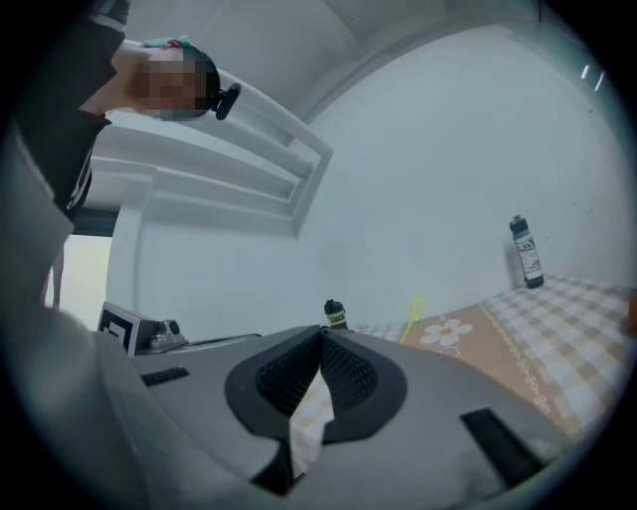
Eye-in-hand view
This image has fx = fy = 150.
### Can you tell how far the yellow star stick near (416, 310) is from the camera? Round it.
The yellow star stick near (416, 310) appears at a camera distance of 60 cm.

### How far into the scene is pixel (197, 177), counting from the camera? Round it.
Along the camera's viewing axis, pixel (197, 177) is 73 cm out.

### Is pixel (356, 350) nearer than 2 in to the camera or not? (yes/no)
no

